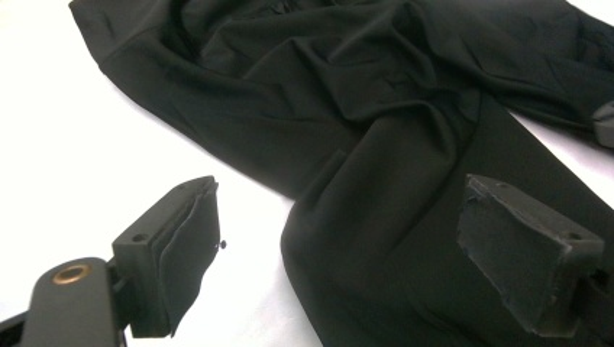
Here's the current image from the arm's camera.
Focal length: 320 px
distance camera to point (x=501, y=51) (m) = 0.240
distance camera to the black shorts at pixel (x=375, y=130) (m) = 0.196
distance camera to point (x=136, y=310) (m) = 0.067
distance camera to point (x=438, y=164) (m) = 0.189
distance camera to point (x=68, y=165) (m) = 0.184
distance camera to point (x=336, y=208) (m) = 0.168
